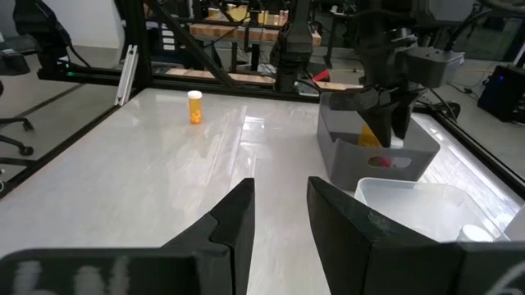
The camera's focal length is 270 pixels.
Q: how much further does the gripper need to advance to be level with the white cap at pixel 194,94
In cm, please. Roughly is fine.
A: 41 centimeters along the approach axis.
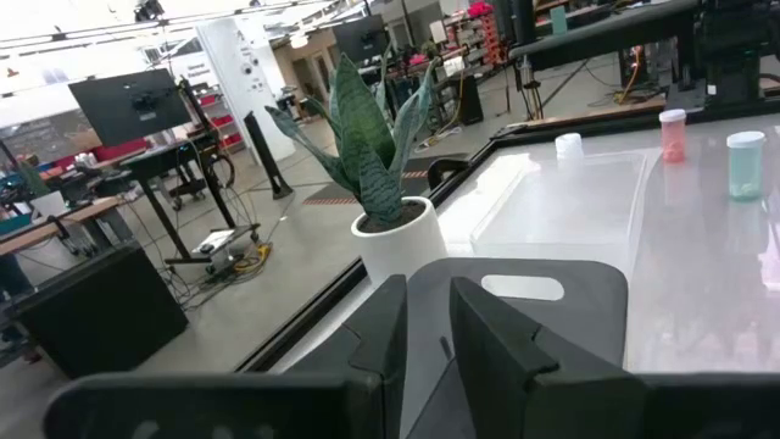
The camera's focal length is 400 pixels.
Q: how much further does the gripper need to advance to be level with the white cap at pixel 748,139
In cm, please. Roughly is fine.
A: 22 centimeters along the approach axis.
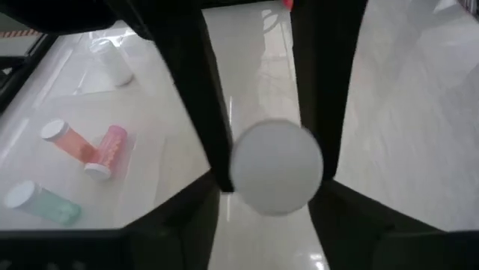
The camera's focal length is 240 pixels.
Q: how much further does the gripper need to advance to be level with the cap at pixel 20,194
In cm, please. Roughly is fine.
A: 8 centimeters along the approach axis.
